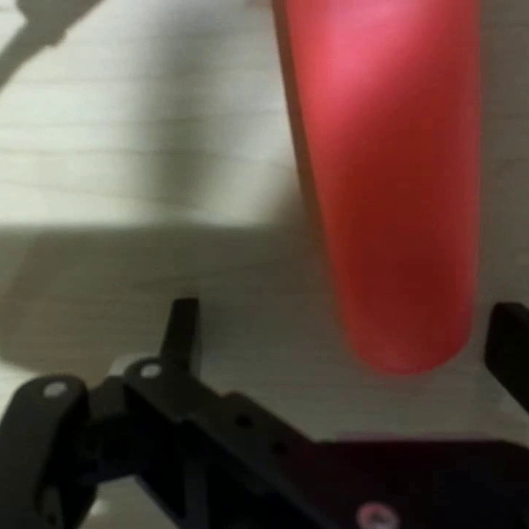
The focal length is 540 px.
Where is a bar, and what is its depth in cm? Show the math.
Position in the image: (398, 184)
Opposite edges: (301, 187), (479, 186)
Size in the image = √((479 - 301)² + (187 - 186)²) = 178 px
Actual size ≈ 4.5 cm
Distance = focal length × actual size / size in the image = 540 × 4.5 / 178 = 13.7 cm
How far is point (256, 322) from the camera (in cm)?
16.2
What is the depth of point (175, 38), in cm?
13.8
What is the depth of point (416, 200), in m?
0.12
